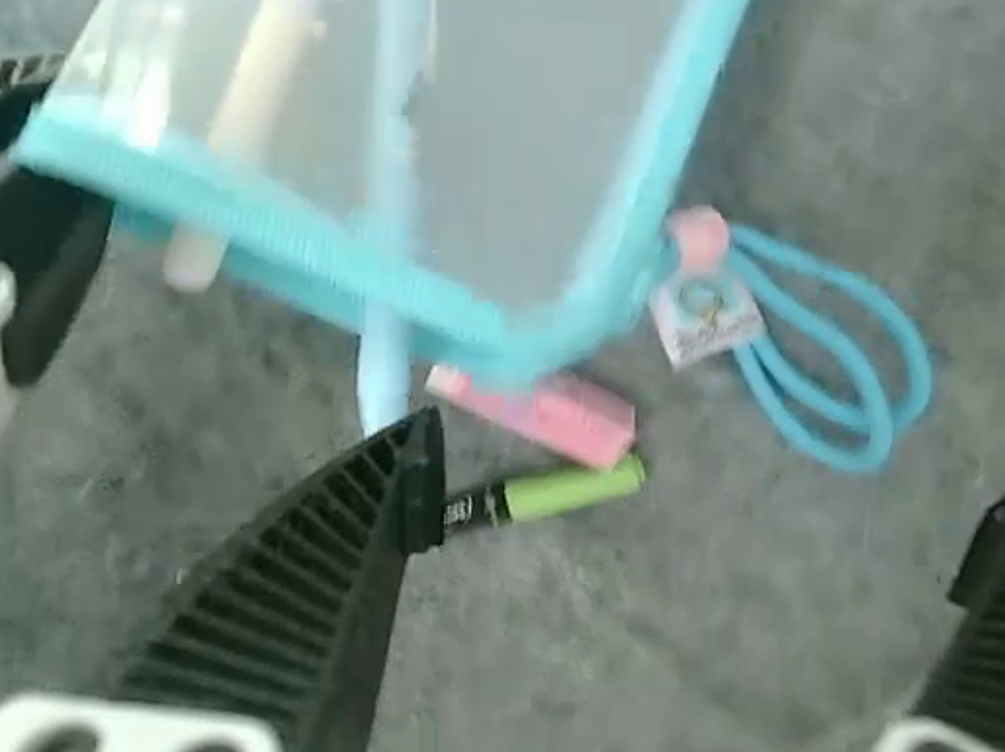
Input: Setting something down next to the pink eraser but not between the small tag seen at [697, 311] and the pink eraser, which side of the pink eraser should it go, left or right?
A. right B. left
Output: B
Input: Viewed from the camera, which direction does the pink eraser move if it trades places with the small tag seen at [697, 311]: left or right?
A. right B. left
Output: A
